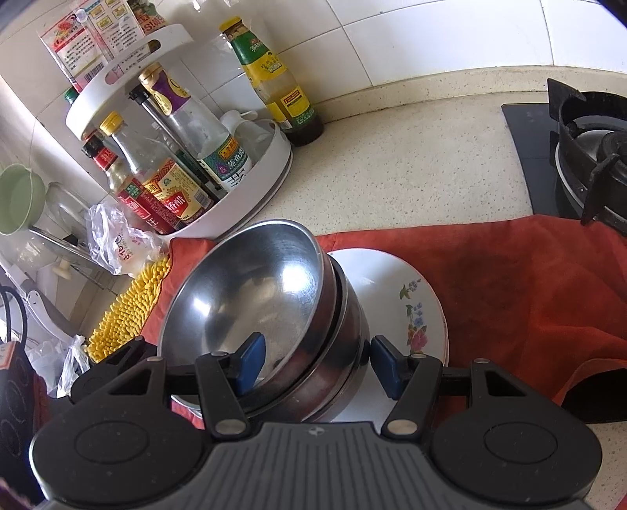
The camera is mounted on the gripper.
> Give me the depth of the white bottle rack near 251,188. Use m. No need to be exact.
approximately 0.40 metres
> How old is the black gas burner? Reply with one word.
Unknown
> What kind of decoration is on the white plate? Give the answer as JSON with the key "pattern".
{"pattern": "floral"}
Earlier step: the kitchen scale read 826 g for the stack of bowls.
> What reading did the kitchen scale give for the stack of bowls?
The kitchen scale read 826 g.
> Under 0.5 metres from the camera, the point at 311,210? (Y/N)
Y
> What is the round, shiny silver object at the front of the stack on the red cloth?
It is a metal bowl.
